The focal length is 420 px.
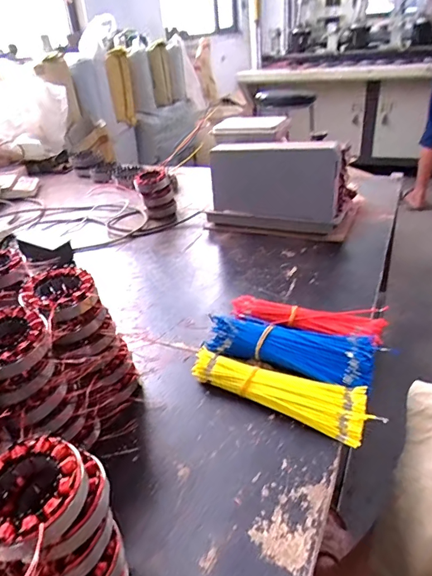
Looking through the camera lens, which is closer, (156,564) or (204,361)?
(156,564)

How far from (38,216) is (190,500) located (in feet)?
3.266

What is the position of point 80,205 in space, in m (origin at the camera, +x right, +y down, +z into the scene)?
(-0.407, -0.248, 1.276)

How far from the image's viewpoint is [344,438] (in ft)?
1.654

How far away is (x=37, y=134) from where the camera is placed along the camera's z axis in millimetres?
1683

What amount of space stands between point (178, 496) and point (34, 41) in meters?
2.728

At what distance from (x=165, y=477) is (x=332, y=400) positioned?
0.223 meters

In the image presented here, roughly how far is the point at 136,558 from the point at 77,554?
0.341ft

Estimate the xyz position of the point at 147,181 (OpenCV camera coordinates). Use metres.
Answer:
(-0.176, -0.275, 1.090)

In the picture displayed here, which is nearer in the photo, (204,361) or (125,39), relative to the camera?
(204,361)

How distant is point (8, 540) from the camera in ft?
0.957

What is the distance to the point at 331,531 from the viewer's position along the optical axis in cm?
74.3

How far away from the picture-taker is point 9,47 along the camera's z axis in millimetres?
2320

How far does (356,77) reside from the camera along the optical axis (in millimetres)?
2363

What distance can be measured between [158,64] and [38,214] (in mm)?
1637

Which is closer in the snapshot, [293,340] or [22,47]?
[293,340]

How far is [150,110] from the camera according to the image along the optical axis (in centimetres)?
235.5

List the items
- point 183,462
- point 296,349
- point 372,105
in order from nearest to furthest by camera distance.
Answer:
point 183,462
point 296,349
point 372,105

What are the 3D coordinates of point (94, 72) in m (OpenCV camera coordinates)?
(-0.570, -1.009, 1.982)

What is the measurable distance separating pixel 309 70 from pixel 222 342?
222.6 centimetres

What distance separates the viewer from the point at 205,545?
1.387ft

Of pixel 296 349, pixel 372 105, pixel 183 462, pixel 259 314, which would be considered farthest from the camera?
pixel 372 105

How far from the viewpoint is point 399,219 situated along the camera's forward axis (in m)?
2.138
